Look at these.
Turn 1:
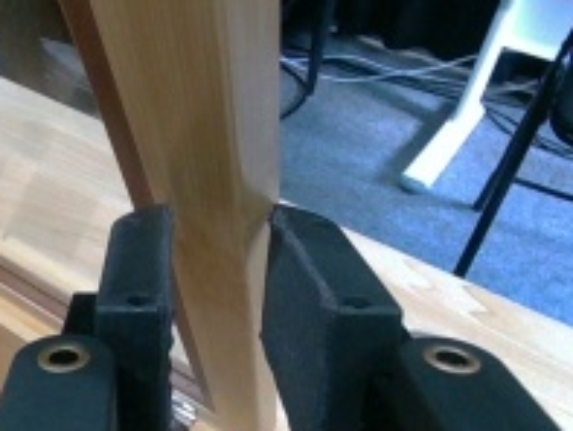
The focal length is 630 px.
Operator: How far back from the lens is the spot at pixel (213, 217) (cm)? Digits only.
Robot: 12
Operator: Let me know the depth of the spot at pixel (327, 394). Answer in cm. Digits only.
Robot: 8
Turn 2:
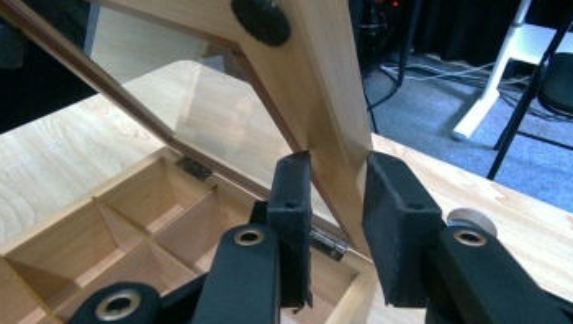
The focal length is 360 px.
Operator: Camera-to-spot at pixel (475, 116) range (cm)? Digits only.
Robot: 152
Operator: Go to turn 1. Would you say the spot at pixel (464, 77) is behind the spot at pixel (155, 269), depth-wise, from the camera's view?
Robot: yes
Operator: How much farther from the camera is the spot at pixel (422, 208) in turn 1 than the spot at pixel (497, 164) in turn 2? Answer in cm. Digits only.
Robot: 47
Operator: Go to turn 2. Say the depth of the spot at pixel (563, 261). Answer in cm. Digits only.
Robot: 32
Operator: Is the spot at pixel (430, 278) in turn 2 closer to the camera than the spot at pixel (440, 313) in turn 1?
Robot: yes
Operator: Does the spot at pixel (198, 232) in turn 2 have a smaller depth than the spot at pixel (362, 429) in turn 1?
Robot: no
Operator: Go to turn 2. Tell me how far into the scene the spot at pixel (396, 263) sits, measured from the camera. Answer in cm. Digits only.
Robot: 8
